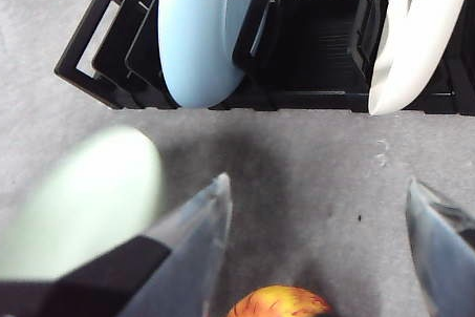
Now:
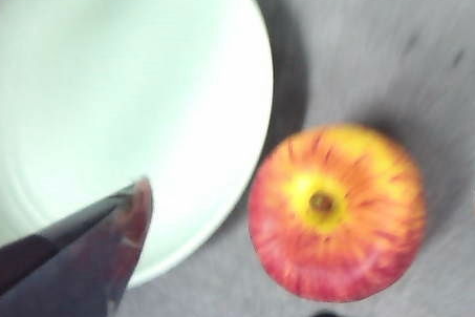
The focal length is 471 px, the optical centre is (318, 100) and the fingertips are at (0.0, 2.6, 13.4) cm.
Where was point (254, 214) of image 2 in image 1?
out of view
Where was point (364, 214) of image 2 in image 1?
out of view
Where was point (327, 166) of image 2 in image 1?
[255, 315]
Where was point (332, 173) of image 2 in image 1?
out of view
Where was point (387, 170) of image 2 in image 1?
[290, 308]
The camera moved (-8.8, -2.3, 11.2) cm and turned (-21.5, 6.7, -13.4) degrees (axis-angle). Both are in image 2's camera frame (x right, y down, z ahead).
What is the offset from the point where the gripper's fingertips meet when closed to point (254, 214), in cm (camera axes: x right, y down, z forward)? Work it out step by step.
Same point in image 1: out of view, so can't triangulate
Estimated depth ~ 18.7 cm
Right of the camera = (x - centre x) * depth / focal length = (254 - 318) * 18.7 / 471 = -2.5 cm
Down from the camera = (y - centre y) * depth / focal length = (214 - 100) * 18.7 / 471 = 4.5 cm
From the fingertips = (right, down, depth) - fingertips = (-2.5, 4.5, 18.7) - (0.0, 2.6, 13.4) = (-2.5, 1.9, 5.3) cm
Would the fingertips close on that exact spot? no
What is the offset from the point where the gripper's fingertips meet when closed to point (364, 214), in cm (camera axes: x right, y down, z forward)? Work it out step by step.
Same point in image 1: out of view, so can't triangulate
Estimated depth ~ 16.9 cm
Right of the camera = (x - centre x) * depth / focal length = (364 - 318) * 16.9 / 471 = 1.7 cm
Down from the camera = (y - centre y) * depth / focal length = (214 - 100) * 16.9 / 471 = 4.1 cm
From the fingertips = (right, down, depth) - fingertips = (1.7, 4.1, 16.9) - (0.0, 2.6, 13.4) = (1.7, 1.5, 3.5) cm
Would the fingertips close on that exact spot? no
